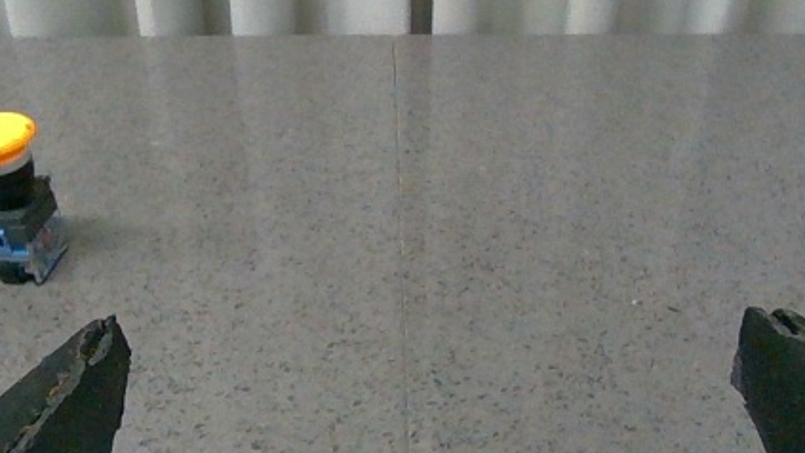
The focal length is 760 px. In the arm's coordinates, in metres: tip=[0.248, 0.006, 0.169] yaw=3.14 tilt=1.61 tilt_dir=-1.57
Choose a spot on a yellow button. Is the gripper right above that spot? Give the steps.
Yellow button: pixel (6, 198)
Where the gripper would land: below the picture
Offset right in the picture ~ -0.167 m
Offset up in the picture ~ 0.218 m
Picture right, in the arm's axes = (cos(yaw), sin(yaw)) = (cos(3.14), sin(3.14)) = (-1.000, 0.002)
Picture up, in the arm's axes = (-sin(yaw), cos(yaw)) = (-0.002, -1.000)
Move = offset right * picture right + offset up * picture up = -0.167 * (-1.000, 0.002) + 0.218 * (-0.002, -1.000) = (0.167, -0.218) m
New position = tip + move = (0.248, 0.006) + (0.167, -0.218) = (0.415, -0.212) m
Length of the move = sqrt(0.167**2 + (-0.218)**2) = 0.275 m
Lined up (within 0.02 m)? 0.275 >= 0.02, so no
